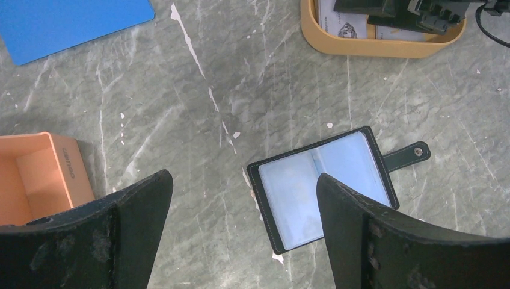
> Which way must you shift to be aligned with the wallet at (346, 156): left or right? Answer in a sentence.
To reach the wallet at (346, 156), the hand has to go right.
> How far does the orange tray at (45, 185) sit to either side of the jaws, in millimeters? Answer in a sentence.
In the left-right direction, the orange tray at (45, 185) is displaced from the claw by 213 mm left.
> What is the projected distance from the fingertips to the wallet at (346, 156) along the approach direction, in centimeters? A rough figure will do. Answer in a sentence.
Projected onto the approach axis, the distance from the fingertips to the wallet at (346, 156) comes to 10 cm.
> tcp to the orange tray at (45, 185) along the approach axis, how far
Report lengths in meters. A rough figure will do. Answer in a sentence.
Along where the gripper points, the separation between its tips and the orange tray at (45, 185) is 0.06 m.
